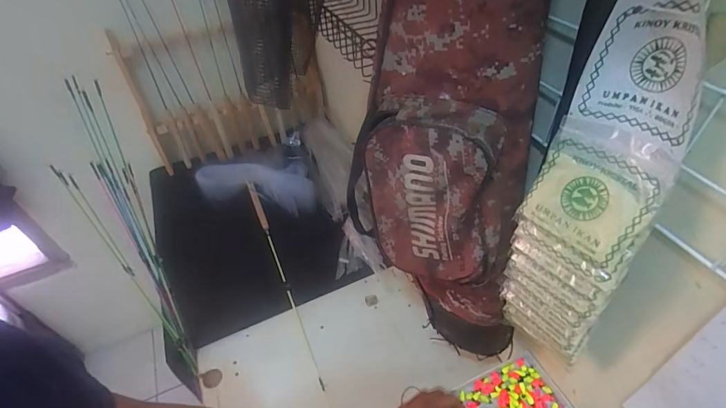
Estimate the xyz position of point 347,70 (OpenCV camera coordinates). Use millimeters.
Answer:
(-44, -373, 1081)

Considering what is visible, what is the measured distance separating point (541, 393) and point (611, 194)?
0.37 meters

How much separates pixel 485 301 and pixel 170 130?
0.93 metres

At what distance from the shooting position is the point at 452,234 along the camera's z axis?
1.411ft

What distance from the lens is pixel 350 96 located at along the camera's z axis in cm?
120.4

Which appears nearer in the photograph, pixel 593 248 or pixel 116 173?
pixel 593 248

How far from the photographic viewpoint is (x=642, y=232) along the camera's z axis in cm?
30.8

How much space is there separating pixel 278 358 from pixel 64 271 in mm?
923

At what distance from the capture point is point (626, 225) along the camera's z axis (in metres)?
0.31

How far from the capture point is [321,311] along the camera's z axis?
30.26 inches

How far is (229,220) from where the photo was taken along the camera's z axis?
1.17 meters

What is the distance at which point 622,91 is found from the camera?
29.8 cm

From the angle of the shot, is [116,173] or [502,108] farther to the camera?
[116,173]

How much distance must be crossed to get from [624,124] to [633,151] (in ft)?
0.07

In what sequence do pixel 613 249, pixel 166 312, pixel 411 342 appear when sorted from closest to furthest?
pixel 613 249 < pixel 166 312 < pixel 411 342

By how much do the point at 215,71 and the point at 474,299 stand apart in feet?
2.86

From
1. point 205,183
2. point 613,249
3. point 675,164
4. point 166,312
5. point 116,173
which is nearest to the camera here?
point 675,164

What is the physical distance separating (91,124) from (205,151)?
66.5 centimetres

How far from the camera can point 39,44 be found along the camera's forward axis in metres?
0.88

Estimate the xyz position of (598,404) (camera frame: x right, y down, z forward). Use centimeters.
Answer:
(30.2, 25.7, 49.4)

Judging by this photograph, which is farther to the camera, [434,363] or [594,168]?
[434,363]

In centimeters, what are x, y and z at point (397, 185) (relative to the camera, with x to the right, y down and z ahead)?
(3.8, -2.0, 42.4)

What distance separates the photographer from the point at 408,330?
72.9cm
